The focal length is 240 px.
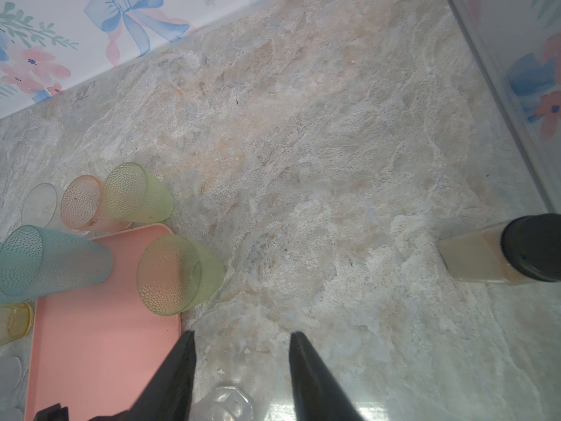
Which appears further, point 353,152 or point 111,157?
point 111,157

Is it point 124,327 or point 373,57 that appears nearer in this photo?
point 124,327

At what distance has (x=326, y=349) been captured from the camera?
0.936 ft

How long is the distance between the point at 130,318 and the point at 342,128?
398mm

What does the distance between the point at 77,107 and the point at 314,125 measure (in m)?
0.490

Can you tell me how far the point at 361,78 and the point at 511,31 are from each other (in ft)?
0.601

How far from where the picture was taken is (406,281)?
291 mm

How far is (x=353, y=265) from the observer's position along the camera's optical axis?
0.302m

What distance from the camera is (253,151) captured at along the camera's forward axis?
1.165 ft

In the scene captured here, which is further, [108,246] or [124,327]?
[108,246]

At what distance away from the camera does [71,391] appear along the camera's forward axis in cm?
30.8

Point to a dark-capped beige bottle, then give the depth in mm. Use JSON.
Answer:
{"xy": [521, 251], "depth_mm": 194}

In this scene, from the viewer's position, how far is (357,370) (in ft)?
0.910

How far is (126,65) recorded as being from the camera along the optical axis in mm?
441

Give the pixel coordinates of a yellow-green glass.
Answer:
[179,273]

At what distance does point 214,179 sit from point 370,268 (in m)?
0.241

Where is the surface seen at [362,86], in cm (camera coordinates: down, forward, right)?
(-16.2, 35.2, 11.0)

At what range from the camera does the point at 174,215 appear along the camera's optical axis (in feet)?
1.154

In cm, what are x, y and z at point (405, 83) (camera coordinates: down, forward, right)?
(-15.7, 34.4, 16.1)
